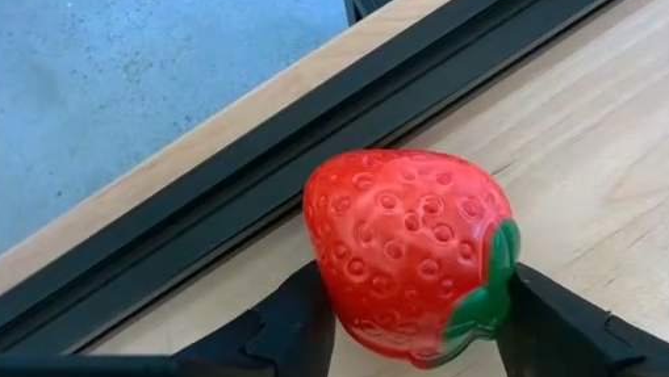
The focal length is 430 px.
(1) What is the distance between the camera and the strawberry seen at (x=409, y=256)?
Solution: About 3.0in from the camera.
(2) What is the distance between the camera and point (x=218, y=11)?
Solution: About 41.9in from the camera.
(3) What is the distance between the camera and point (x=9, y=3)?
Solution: About 43.6in from the camera.
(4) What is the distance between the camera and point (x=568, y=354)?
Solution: About 2.4in from the camera.
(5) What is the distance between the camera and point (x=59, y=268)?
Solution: About 4.6in from the camera.
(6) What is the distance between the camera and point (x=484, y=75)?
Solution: About 4.6in from the camera.
